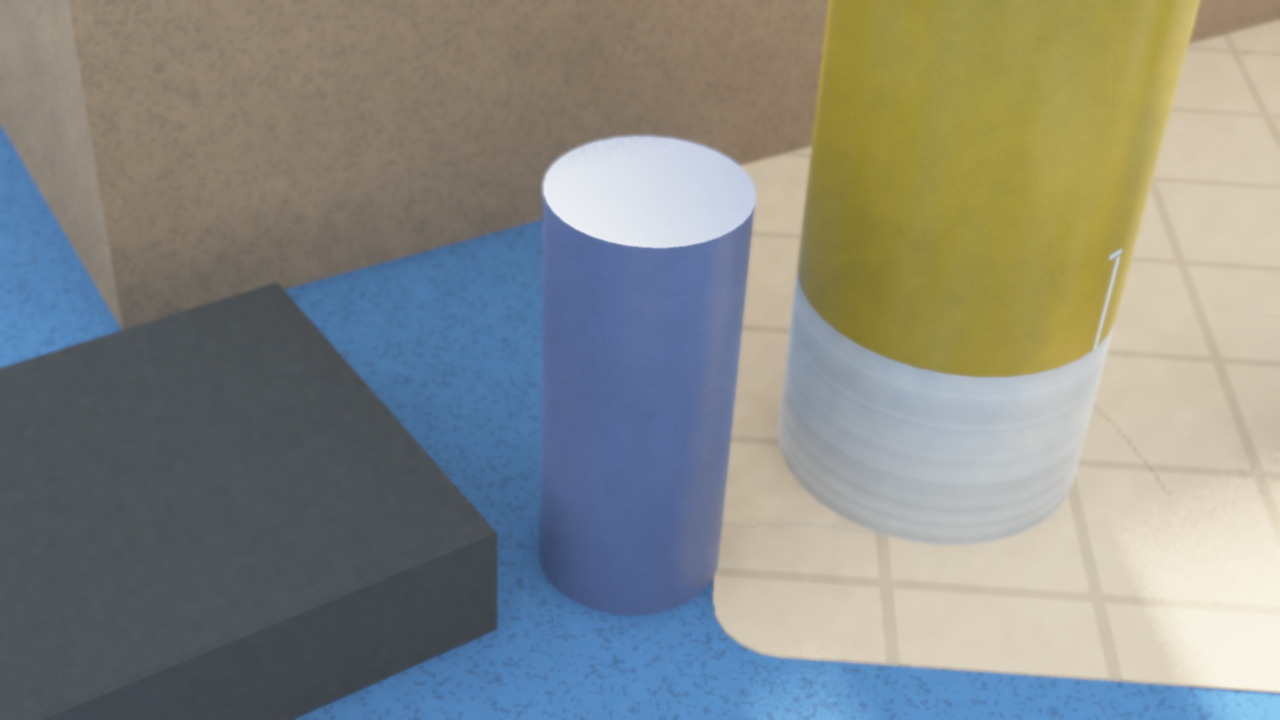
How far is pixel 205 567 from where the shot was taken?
275mm

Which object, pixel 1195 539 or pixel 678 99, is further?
pixel 678 99

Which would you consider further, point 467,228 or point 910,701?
point 467,228

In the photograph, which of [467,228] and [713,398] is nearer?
[713,398]

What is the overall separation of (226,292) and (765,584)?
139mm

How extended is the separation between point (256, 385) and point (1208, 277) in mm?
223

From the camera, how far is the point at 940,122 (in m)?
0.27

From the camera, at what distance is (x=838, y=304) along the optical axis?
0.30 meters

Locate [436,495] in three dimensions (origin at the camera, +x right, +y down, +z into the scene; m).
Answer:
(-0.035, 0.023, 0.292)

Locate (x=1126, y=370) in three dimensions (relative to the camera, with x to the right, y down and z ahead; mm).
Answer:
(105, 2, 371)

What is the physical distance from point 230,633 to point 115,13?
12.9cm

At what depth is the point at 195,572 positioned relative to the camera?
27.4 centimetres

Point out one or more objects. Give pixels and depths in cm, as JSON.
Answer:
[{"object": "cylinder", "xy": [639, 368], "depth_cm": 27.1}]

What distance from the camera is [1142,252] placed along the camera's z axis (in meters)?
0.41

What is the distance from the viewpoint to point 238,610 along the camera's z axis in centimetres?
26.8

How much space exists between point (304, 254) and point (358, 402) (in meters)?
0.08

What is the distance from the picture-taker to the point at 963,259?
11.23 inches

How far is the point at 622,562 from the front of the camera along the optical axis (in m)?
0.30
